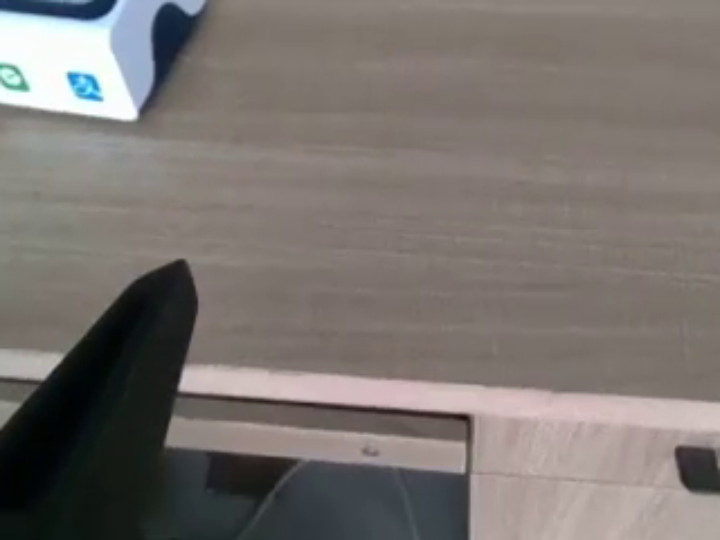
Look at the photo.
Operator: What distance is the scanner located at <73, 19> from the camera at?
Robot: 15in
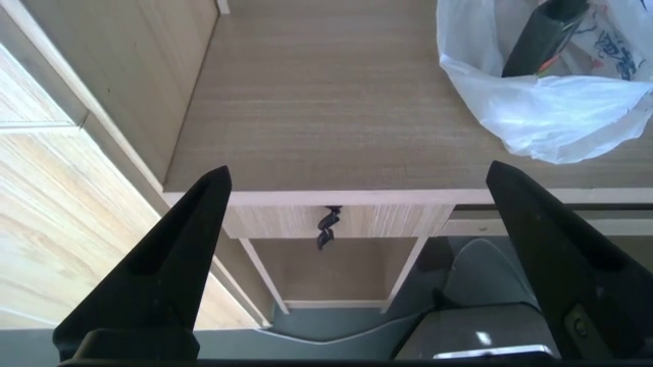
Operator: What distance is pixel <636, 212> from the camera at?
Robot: 16in
